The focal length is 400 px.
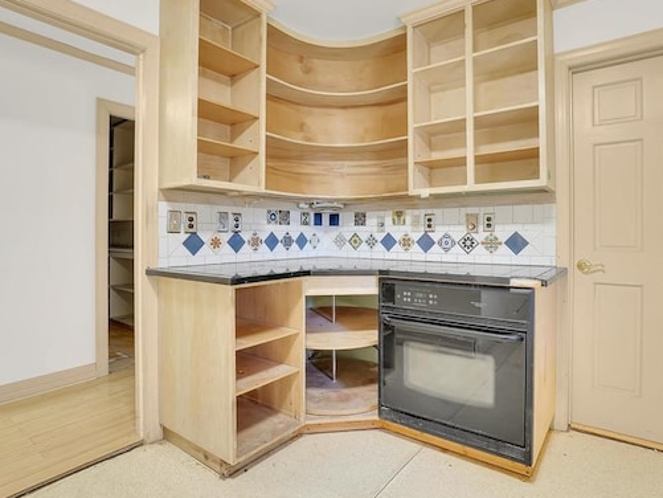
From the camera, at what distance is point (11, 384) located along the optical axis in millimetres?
2651

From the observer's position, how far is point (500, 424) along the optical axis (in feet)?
5.68

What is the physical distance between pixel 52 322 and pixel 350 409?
2.19 m

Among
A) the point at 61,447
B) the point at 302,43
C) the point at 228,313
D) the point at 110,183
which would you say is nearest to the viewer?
the point at 228,313

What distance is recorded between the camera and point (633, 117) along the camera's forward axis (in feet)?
6.35

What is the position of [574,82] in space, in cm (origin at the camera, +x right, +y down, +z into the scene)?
(131, -89, 210)

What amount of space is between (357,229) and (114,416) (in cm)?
194

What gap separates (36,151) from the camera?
2.79 meters

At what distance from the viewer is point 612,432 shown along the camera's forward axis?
2004 millimetres

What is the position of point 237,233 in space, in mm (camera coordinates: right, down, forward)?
(-583, -94, 2537)

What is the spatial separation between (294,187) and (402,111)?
891 mm

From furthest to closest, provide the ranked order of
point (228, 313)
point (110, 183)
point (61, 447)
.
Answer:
point (110, 183), point (61, 447), point (228, 313)

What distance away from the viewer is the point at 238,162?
238 centimetres

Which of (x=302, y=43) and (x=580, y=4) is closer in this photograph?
(x=580, y=4)

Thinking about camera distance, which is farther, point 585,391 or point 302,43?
point 302,43

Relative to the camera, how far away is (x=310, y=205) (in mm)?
2860

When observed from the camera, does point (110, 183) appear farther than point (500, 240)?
Yes

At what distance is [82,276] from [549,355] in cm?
312

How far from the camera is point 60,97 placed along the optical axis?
2896 mm

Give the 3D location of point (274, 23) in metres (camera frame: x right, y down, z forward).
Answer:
(-0.32, -1.31, 2.37)

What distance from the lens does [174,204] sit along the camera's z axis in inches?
86.3

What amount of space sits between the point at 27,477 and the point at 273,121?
7.29ft

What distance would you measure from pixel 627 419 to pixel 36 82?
13.4 feet
